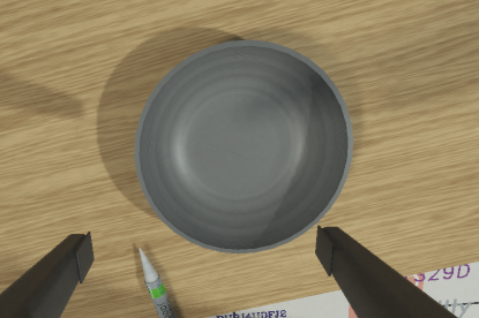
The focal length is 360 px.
| pre-approach fingertip alignment for the bowl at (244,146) (centimeters; use signs: + is right and down) | (3, -1) |
| gap fingertips the surface at (411,163) (centimeters) | 20 |
| alignment offset from the gripper's centerline to the surface at (192,285) (centimeters; count right and down as positive) | (-1, 11) |
